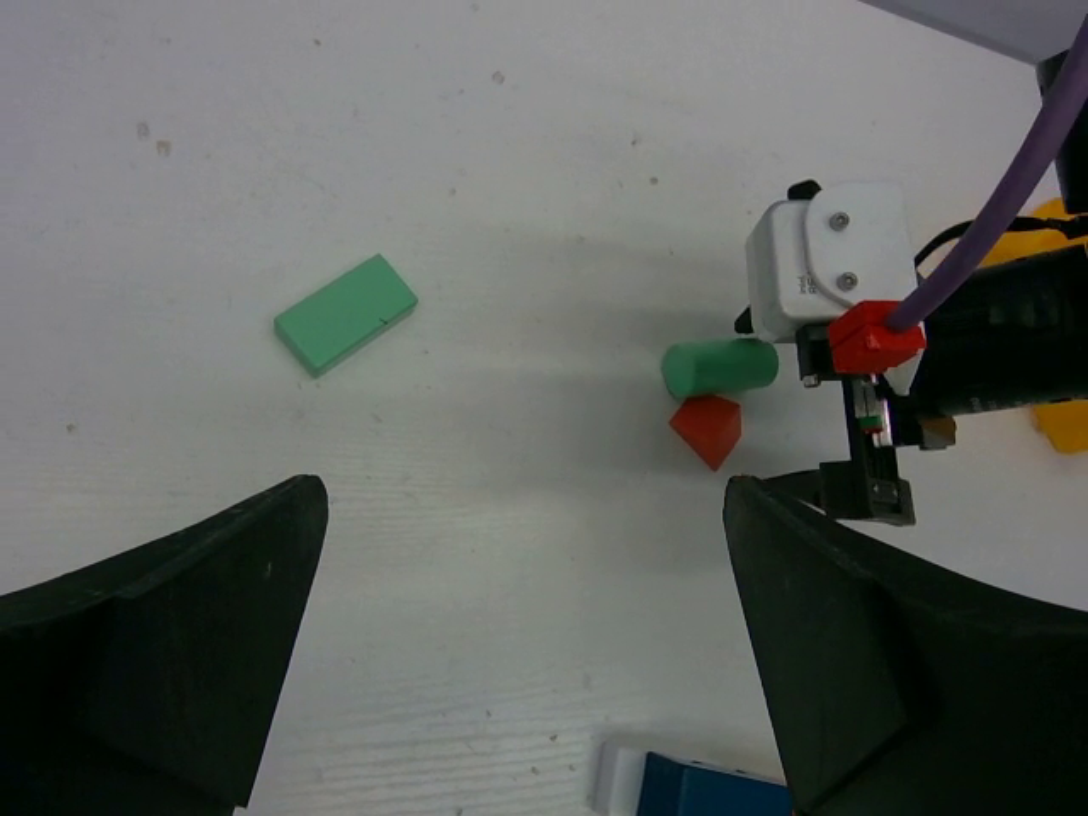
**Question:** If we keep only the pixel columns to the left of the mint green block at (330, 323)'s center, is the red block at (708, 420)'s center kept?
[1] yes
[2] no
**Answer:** 2

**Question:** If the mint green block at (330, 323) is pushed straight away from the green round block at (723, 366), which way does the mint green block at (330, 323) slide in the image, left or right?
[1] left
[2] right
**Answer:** 1

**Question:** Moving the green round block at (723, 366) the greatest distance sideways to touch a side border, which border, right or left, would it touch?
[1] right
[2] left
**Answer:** 2

